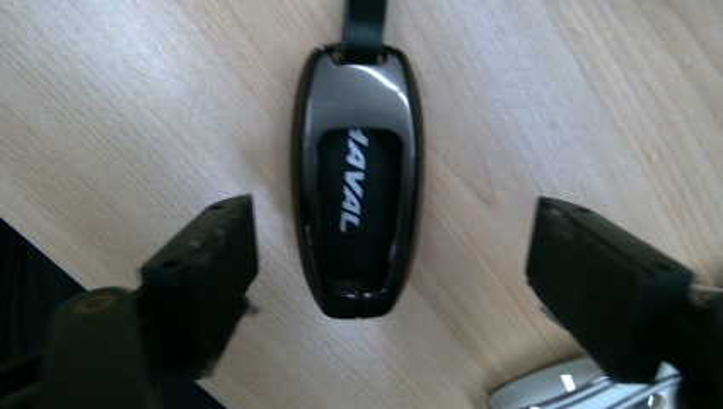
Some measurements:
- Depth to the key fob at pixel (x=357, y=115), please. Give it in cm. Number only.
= 10.8
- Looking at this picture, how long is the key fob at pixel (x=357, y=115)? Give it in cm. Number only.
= 7.9
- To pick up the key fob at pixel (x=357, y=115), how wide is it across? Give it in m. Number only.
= 0.038
